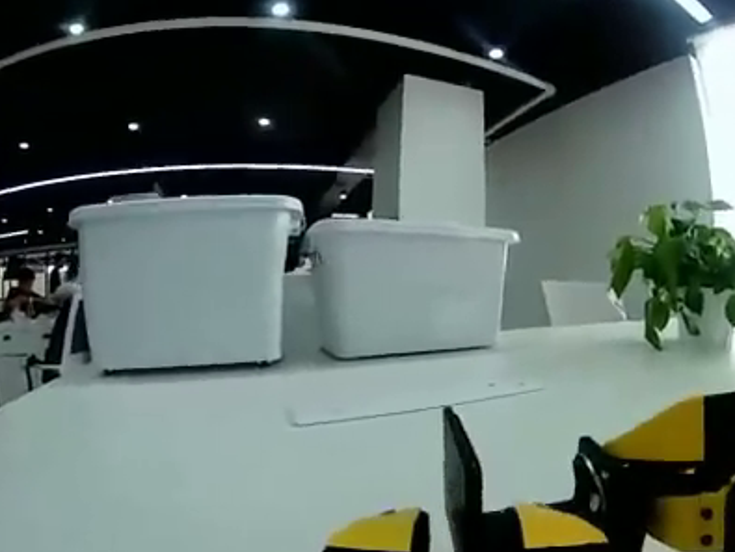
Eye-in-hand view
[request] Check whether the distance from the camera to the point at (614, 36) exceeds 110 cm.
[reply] yes
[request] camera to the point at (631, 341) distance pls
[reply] 73.5 cm
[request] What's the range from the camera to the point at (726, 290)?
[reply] 52.3 cm
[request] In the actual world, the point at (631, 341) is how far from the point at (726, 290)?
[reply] 26.5 cm
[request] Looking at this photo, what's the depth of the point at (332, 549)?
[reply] 7.4 cm
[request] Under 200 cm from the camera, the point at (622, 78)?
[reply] no
